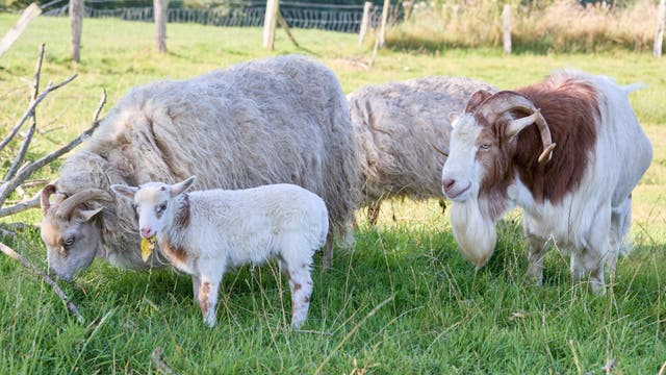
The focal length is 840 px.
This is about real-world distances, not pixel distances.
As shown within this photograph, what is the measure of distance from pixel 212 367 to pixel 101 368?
1.57 feet

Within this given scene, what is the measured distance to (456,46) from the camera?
2108cm

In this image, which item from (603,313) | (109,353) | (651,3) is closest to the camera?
(109,353)

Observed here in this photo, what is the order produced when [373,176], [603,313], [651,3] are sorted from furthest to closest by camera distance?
1. [651,3]
2. [373,176]
3. [603,313]

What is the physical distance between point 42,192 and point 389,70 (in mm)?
13976

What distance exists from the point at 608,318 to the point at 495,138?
1.04 meters

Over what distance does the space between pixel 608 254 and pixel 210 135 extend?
235 centimetres

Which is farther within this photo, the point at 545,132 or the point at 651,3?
the point at 651,3

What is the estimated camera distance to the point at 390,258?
4938 millimetres

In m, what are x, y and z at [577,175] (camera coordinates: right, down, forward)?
(1.28, -0.06, 4.39)

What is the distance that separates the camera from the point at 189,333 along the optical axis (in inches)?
149

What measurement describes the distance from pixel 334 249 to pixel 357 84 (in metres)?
10.4

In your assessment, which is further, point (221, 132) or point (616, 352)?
point (221, 132)

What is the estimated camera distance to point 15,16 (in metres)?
27.9

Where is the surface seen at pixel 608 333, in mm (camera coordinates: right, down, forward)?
(1221, 648, 3719)

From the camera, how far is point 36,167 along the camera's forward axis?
450cm

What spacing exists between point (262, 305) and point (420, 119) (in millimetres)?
3410

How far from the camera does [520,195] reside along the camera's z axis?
14.6ft

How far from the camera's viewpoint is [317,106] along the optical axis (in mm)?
5477

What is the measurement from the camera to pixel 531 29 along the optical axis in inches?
846

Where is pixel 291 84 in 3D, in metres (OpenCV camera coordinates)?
(-0.27, -0.67, 5.46)

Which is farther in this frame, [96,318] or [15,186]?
[15,186]

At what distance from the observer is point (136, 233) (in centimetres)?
438
